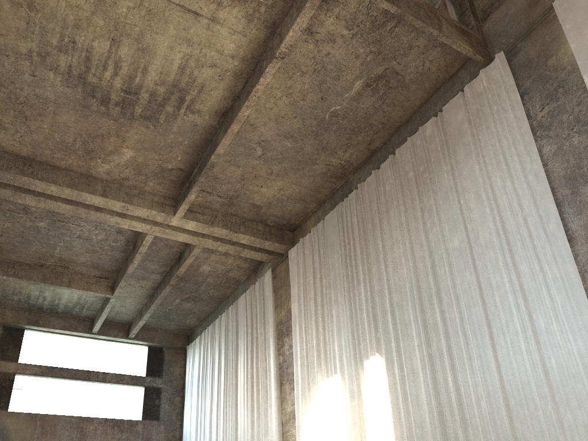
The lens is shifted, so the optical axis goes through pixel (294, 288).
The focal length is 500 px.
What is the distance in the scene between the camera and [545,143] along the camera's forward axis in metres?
7.96

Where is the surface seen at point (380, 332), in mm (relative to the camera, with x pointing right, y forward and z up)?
(1791, 10457, -912)

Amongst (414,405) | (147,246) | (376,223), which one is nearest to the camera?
(414,405)

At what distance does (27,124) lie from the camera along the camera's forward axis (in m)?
10.9

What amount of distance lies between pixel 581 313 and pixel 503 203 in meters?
2.32

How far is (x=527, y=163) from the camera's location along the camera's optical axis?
7989mm

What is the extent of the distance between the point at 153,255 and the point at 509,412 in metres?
11.8

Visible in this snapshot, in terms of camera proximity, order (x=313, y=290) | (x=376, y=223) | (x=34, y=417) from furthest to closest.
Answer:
(x=34, y=417), (x=313, y=290), (x=376, y=223)

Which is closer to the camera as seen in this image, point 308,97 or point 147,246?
point 308,97

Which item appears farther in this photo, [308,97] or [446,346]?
[308,97]

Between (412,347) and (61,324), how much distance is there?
1509 centimetres

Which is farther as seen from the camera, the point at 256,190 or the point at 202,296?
the point at 202,296

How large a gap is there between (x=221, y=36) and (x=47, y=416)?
593 inches

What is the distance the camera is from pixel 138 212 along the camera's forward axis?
42.5ft

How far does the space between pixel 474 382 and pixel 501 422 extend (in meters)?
0.77

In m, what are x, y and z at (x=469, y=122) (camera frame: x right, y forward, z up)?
(3.24, 9.31, 3.08)

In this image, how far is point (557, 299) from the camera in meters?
7.08

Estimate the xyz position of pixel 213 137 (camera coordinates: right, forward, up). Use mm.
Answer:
(-1822, 11399, 3416)

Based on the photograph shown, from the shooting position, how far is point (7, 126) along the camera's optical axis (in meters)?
10.9

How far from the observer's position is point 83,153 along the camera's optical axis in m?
11.7

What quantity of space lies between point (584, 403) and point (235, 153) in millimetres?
8819

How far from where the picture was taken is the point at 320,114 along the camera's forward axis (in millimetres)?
10960

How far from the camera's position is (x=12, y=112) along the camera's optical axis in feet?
34.6
